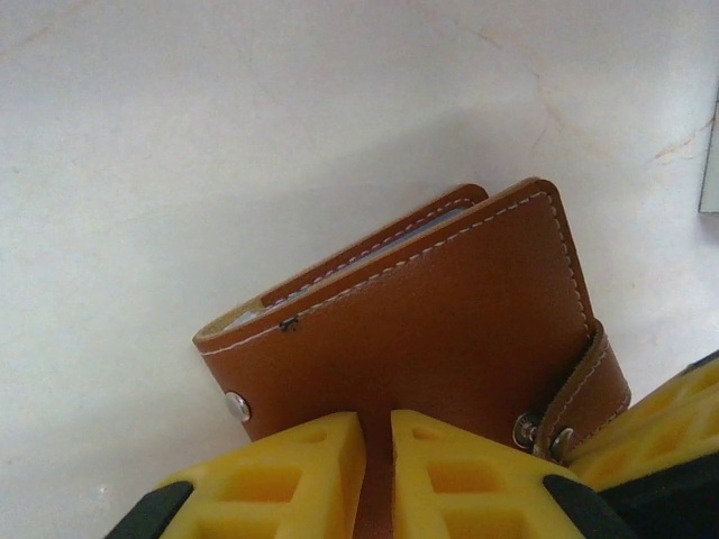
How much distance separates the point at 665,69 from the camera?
4.84 inches

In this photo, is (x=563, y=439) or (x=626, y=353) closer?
(x=563, y=439)

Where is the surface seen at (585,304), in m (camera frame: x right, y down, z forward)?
(0.053, 0.008, 0.103)

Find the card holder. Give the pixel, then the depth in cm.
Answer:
(438,326), 9.2 cm

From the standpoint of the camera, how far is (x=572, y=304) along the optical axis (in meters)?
0.101

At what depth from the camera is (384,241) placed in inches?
3.98

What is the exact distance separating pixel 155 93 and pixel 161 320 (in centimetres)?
4.4

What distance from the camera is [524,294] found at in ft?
0.319

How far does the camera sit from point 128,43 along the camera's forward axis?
0.082 m

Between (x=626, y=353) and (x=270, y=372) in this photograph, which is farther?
(x=626, y=353)

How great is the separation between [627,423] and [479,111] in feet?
0.249

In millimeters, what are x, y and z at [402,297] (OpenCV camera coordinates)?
(9, 6, 90)

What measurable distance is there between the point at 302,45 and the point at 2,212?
6.5 centimetres

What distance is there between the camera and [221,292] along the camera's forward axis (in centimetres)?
9.2

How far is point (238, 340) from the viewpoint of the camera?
3.27 inches

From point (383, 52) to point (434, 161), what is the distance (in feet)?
0.087

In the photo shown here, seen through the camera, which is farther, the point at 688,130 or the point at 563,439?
the point at 688,130

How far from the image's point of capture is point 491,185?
0.357ft

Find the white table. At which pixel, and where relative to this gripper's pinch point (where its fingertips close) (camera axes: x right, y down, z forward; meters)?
(224,136), offset (-0.029, -0.062, -0.004)
